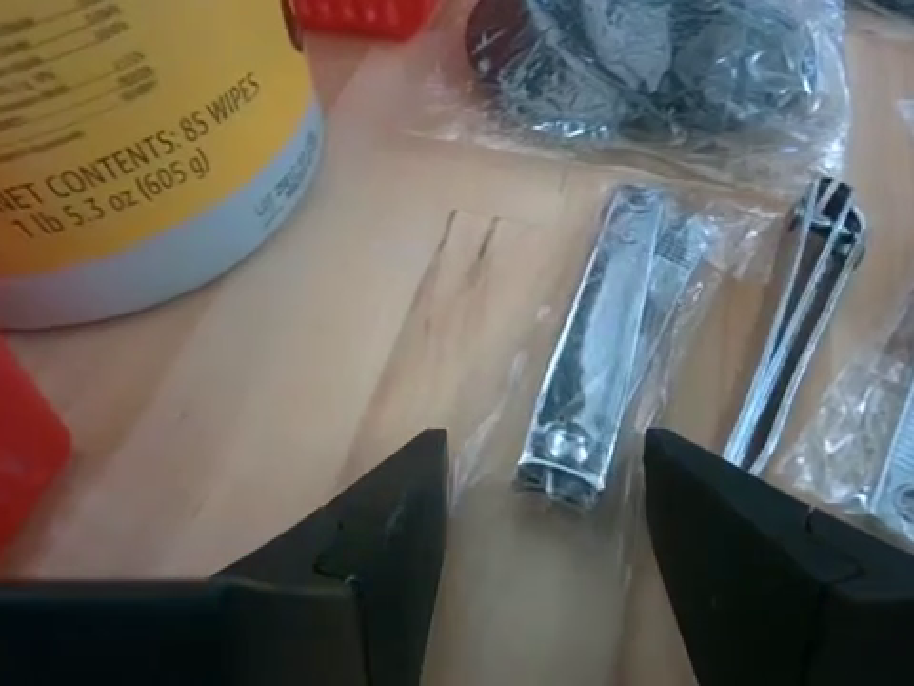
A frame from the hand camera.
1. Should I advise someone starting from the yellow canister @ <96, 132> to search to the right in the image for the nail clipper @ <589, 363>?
yes
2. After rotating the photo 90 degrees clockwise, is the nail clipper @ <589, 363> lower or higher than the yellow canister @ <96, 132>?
lower
